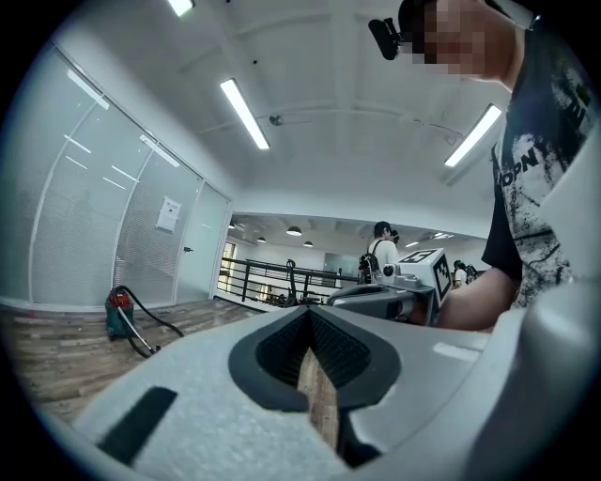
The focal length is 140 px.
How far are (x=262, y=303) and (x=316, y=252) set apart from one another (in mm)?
2473

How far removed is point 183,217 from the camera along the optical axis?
1.86m

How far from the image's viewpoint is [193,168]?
1.85 metres

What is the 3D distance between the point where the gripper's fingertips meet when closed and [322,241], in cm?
467.1

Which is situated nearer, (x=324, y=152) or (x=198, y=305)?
(x=198, y=305)

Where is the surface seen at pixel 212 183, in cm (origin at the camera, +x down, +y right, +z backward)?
(-105.4, -176.6, -233.7)

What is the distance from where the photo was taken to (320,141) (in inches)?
103.30

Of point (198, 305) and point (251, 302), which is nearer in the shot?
point (198, 305)

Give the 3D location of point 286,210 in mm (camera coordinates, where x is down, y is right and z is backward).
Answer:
(-584, -381, -2932)

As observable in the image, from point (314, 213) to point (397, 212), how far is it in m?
1.80

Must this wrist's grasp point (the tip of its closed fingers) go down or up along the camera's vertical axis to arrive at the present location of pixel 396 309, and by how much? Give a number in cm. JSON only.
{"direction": "down", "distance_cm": 3.0}

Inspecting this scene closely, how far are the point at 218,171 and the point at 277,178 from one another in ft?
4.25

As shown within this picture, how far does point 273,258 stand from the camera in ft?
15.75

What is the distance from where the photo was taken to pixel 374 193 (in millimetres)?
2817

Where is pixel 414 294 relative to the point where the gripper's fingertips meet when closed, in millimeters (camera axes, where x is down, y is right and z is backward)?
(18, 131, -37)

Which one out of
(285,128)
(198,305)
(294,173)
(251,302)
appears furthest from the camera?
(294,173)

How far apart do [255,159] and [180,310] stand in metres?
3.55

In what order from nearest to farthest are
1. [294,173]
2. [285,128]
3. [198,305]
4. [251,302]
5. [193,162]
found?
[193,162] < [198,305] < [285,128] < [251,302] < [294,173]

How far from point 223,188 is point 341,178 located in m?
2.55

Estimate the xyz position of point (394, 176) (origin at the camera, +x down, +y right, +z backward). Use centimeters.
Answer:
(-145.5, 208.5, -282.3)

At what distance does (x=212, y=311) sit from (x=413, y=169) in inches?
205.41

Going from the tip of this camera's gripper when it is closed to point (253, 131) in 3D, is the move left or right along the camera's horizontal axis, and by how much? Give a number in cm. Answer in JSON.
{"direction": "left", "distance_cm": 73.2}

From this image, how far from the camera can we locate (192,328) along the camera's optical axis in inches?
52.81

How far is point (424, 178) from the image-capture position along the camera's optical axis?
8.920 ft

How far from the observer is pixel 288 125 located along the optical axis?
7.507ft

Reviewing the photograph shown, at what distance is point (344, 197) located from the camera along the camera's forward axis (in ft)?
9.40

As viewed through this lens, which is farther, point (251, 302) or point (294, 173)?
point (294, 173)
